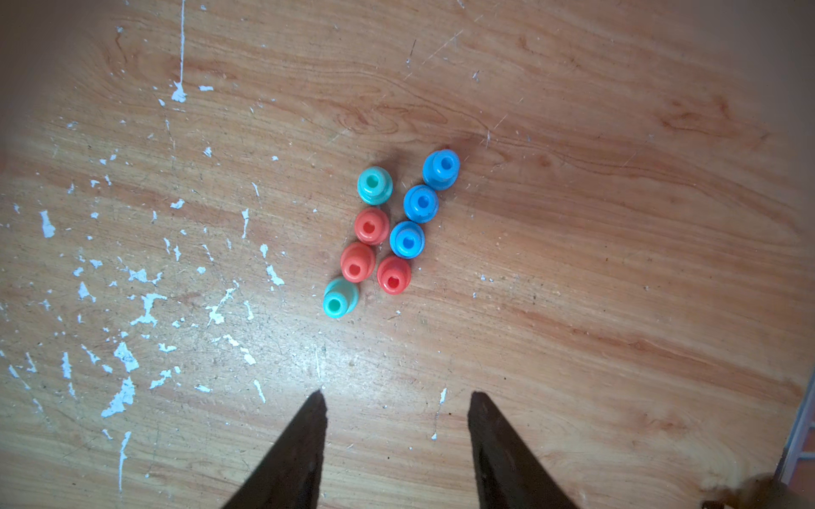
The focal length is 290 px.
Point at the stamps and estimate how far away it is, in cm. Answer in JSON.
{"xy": [371, 226], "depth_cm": 19.1}
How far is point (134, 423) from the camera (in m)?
0.23
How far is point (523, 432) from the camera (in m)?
0.24
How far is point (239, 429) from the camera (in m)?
0.23
